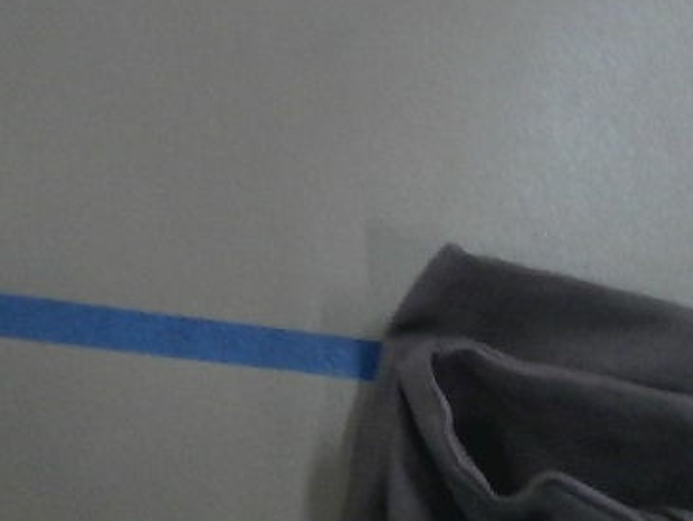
### Which is nearer in depth, the spot at (562, 37) or the spot at (390, 352)?
The spot at (390, 352)

### The spot at (547, 96) is how far from the camera? Round it.
Roughly 24 centimetres

### What's the z-distance of the spot at (397, 284) from the camera? Round it.
Roughly 21 centimetres

### depth of the spot at (78, 97)
Round it.
Roughly 22 centimetres

### Give me the direct distance from the spot at (562, 37) to the spot at (547, 96). Round it.
Roughly 2 centimetres

### Estimate, in the real 3D scene, the distance from the spot at (570, 198) to the spot at (390, 352). Round it.
Roughly 7 centimetres

### What distance is the spot at (669, 177) from the camera at? Round it.
Roughly 24 centimetres

### Give me the range from the camera to the spot at (570, 198). Round it.
Roughly 23 centimetres

